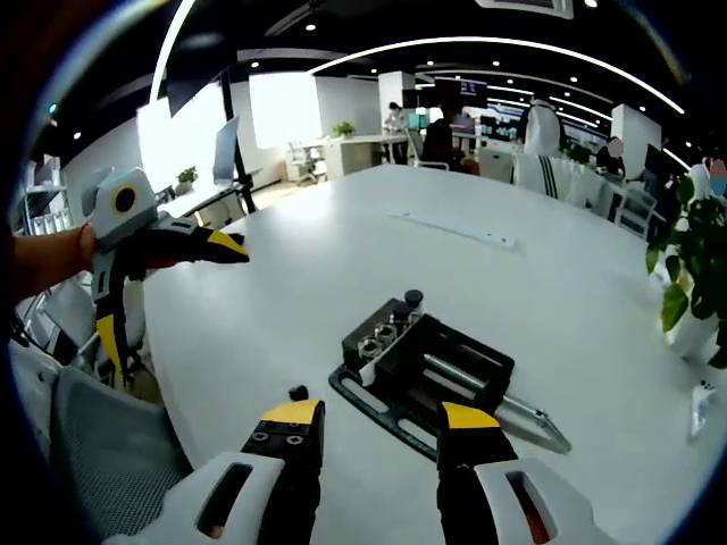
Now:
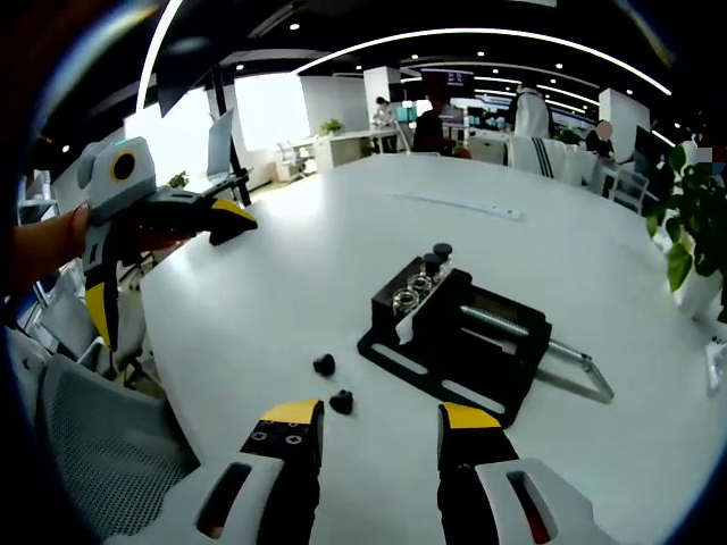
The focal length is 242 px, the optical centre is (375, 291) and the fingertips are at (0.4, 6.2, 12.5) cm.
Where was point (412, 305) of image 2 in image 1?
[376, 353]
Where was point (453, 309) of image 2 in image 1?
[418, 356]
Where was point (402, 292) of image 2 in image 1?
[368, 339]
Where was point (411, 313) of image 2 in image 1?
[374, 360]
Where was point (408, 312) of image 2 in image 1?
[371, 359]
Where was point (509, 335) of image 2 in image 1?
[467, 386]
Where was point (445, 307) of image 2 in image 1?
[410, 353]
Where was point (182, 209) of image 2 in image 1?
[180, 239]
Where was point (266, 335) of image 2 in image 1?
[252, 357]
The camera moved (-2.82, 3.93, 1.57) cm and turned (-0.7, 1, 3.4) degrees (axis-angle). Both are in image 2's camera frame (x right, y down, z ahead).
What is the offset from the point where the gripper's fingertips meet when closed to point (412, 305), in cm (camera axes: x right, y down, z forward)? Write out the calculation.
In image 1: (376, 353)
Lens distortion: small
Corrected for the turn = (376, 353) rotated by (0.7, -1, -3.4) degrees = (375, 350)
Disparity in y = 350 - 305 = 45 px
Pixels from centre = 350 - 291 = 59 px
Depth = (focal length * move down - pixels from centre * move ahead) / disparity = (242 * 3.93 - 59 * 1.57) / 45 = (951.06 - 92.63) / 45 = 858.43 / 45 = 19.1 cm
Right of the camera = (x - centre x) * depth / focal length = (412 - 375) * 19.1 / 242 = 2.9 cm
Down from the camera = (y - centre y) * depth / focal length = (305 - 291) * 19.1 / 242 = 1.1 cm
From the fingertips = (right, down, depth) - fingertips = (2.9, 1.1, 19.1) - (0.4, 6.2, 12.5) = (2.5, -5.1, 6.6) cm
Between the fingers? no
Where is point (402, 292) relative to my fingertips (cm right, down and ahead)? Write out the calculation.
In image 1: (368, 339)
Lens distortion: small
Corrected for the turn = (368, 339) rotated by (0.7, -1, -3.4) degrees = (367, 336)
Disparity in y = 336 - 292 = 44 px
Pixels from centre = 336 - 291 = 45 px
Depth = (focal length * move down - pixels from centre * move ahead) / disparity = (242 * 3.93 - 45 * 1.57) / 44 = (951.06 - 70.65) / 44 = 880.41 / 44 = 20.0 cm
Right of the camera = (x - centre x) * depth / focal length = (402 - 375) * 20.0 / 242 = 2.2 cm
Down from the camera = (y - centre y) * depth / focal length = (292 - 291) * 20.0 / 242 = 0.1 cm
From the fingertips = (right, down, depth) - fingertips = (2.2, 0.1, 20.0) - (0.4, 6.2, 12.5) = (1.8, -6.1, 7.5) cm
Between the fingers? no
